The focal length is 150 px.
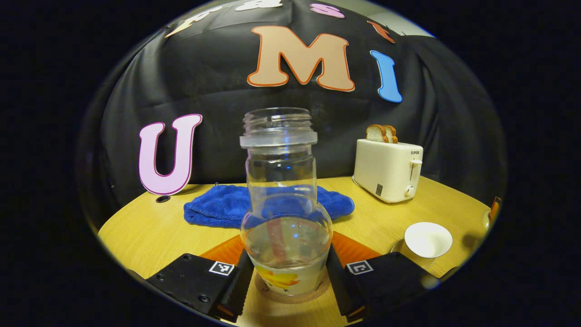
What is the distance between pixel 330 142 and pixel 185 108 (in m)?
0.585

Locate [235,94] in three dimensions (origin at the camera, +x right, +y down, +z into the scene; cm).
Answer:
(-19.0, -27.7, 41.5)

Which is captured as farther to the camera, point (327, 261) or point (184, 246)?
point (184, 246)

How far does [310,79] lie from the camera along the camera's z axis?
43.2cm

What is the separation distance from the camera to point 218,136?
464 millimetres

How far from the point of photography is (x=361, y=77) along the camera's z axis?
46.0cm

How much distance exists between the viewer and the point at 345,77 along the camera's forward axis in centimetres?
44.8

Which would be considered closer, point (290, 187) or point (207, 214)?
point (290, 187)

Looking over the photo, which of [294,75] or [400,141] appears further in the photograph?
[400,141]

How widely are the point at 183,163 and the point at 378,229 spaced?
598 mm

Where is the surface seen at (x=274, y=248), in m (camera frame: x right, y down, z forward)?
(-0.010, 0.057, 0.076)

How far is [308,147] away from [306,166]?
1.3cm

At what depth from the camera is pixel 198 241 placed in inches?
7.61

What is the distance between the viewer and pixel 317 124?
514 millimetres

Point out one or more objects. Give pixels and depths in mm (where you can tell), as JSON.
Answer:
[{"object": "wooden table", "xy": [136, 231]}, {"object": "open teacup", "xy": [427, 240]}, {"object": "round cork coaster", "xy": [290, 297]}, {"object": "blue towel", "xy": [226, 209], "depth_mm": 267}]

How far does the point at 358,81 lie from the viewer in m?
0.467

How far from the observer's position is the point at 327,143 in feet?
1.812

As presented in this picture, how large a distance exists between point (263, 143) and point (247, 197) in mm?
280
